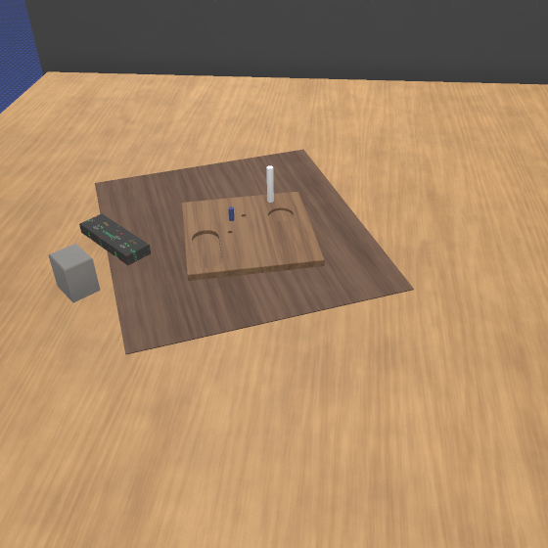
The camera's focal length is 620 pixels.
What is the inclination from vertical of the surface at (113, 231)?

~90 degrees.

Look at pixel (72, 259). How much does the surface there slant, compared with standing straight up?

~89 degrees.

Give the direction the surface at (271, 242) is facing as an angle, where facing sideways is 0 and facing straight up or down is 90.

~90 degrees.

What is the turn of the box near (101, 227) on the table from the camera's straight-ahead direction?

~45 degrees.

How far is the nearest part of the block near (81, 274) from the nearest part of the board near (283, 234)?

~9.1 cm.

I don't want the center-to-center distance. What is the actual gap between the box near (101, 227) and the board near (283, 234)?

~3.9 cm.

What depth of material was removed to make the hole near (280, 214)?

~0.3 cm.

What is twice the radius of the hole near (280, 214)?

~3.0 cm.

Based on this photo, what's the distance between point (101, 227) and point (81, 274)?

~10.9 cm.

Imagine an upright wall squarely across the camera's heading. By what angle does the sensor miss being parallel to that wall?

~38 degrees.

